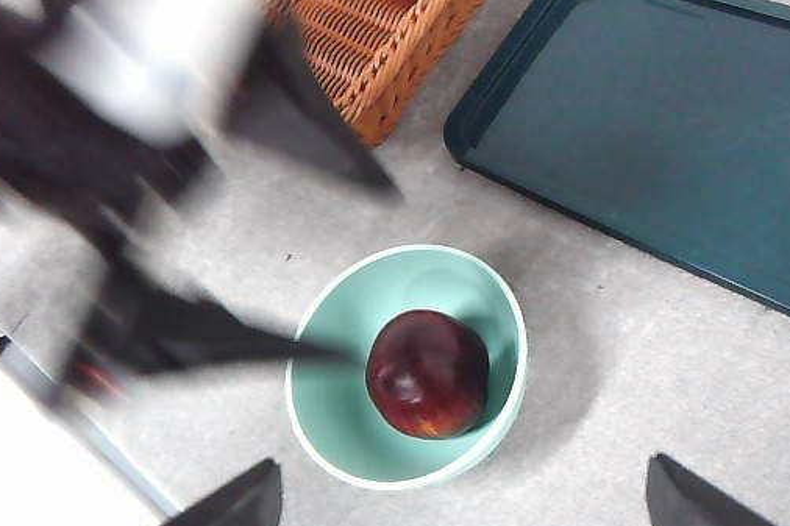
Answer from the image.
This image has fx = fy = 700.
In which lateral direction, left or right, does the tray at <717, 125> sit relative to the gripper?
right
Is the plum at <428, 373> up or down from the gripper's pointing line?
Down.
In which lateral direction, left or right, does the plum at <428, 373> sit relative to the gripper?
left
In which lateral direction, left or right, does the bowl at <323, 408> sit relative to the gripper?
left
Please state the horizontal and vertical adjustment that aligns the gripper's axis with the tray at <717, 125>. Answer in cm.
Right by 13.6cm, up by 2.7cm.
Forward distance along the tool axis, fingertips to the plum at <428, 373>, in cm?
About 17.1cm.
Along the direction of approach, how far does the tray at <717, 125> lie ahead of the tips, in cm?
Roughly 28.7cm.
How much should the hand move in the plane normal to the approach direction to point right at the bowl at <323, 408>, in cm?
Left by 6.7cm, down by 9.3cm.
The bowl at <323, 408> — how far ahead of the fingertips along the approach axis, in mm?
191mm.
